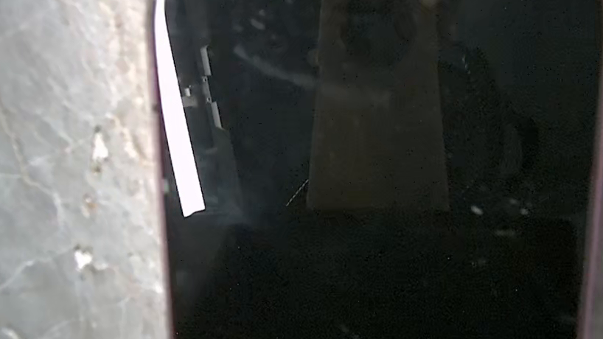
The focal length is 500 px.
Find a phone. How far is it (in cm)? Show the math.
Position in the image: (383, 80)
Opposite edges: (167, 265), (589, 261)
Span in the image = sqrt((589 - 167)^2 + (265 - 261)^2) = 422 px
True span: about 7.2 cm
Depth = focal length * true span / span in the image = 500 * 7.2 / 422 = 8.5 cm
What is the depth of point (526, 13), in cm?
7.6
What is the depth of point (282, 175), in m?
0.082
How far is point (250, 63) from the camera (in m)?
0.078
